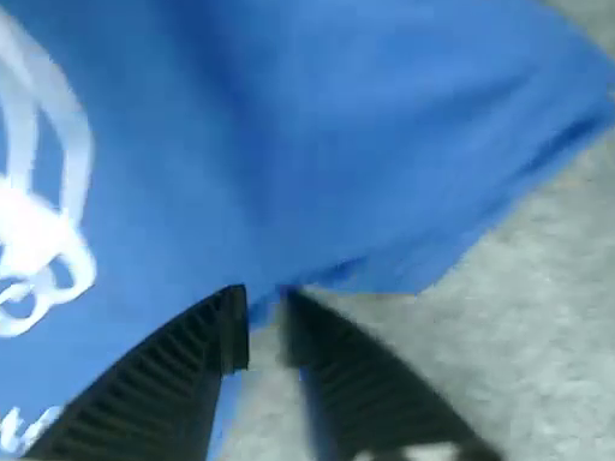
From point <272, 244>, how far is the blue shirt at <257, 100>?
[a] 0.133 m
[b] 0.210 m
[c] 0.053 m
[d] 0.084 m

c

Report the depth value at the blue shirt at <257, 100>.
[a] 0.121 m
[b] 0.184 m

b

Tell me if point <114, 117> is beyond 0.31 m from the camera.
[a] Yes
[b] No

b

